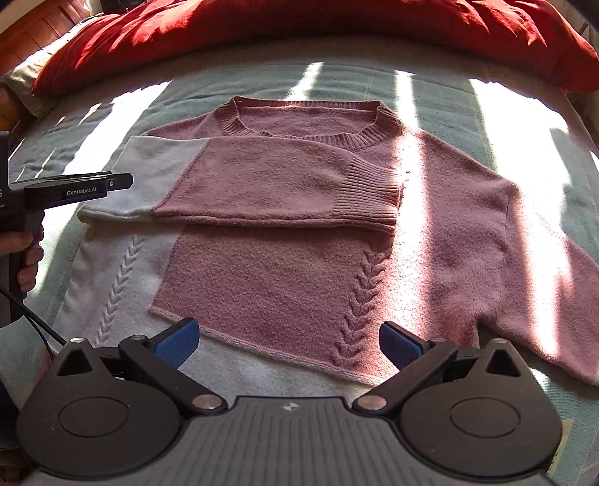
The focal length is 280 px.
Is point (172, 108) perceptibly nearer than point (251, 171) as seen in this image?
No

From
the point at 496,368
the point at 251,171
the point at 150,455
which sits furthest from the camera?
the point at 251,171

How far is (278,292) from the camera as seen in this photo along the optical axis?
0.214 metres

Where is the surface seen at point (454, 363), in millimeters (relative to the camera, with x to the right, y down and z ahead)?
(55, 36, 77)

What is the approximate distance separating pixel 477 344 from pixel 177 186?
0.318 m

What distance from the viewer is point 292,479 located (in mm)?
36

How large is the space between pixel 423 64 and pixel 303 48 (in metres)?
0.216

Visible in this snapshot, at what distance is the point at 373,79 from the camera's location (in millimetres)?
329

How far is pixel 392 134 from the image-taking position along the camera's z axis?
26.7 centimetres

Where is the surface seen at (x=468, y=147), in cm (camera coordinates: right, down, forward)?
(20.9, -12.9, 25.9)

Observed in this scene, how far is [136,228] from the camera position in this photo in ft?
0.892

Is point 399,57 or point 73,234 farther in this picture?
point 399,57

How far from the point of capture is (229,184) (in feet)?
0.875

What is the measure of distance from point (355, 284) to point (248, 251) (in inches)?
3.64

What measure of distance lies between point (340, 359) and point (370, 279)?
64mm

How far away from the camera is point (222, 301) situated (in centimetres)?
21.8

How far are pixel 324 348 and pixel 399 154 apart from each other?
202 millimetres

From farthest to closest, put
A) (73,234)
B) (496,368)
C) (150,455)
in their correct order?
(73,234) → (496,368) → (150,455)

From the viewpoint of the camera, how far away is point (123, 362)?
78mm

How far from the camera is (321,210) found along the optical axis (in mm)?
237

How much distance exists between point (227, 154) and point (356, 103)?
16.4 centimetres

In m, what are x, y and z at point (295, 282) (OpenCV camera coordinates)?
(0.005, 0.019, 0.215)

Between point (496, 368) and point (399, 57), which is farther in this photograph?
point (399, 57)
